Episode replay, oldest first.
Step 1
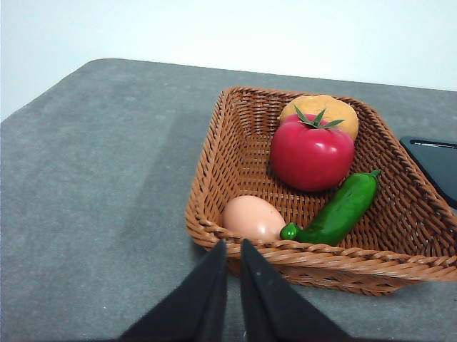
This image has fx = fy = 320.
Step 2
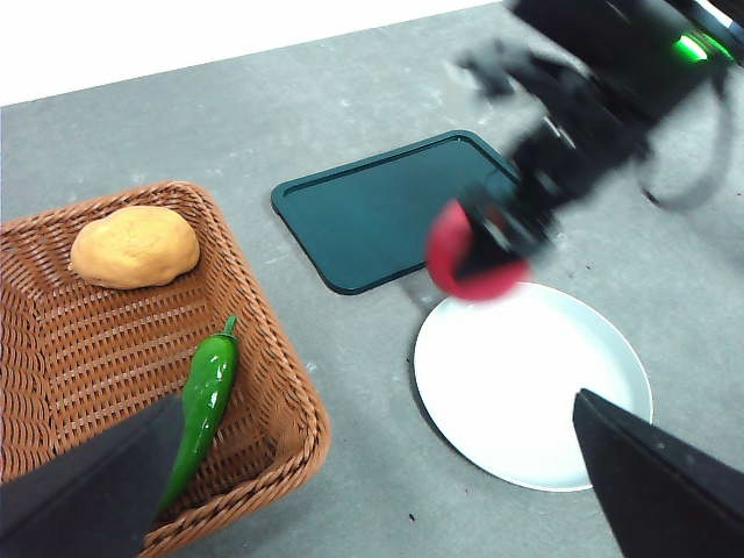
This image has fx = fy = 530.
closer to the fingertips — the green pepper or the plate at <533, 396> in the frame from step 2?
green pepper
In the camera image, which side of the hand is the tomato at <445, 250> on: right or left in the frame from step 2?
right
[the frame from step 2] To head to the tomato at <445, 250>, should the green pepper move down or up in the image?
up
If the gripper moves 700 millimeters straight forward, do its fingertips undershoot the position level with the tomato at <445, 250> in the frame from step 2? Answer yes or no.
No
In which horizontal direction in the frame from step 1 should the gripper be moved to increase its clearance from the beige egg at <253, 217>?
left
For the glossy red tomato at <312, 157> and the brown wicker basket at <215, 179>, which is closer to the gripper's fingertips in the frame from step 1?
brown wicker basket
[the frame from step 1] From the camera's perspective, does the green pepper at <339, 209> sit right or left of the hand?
right
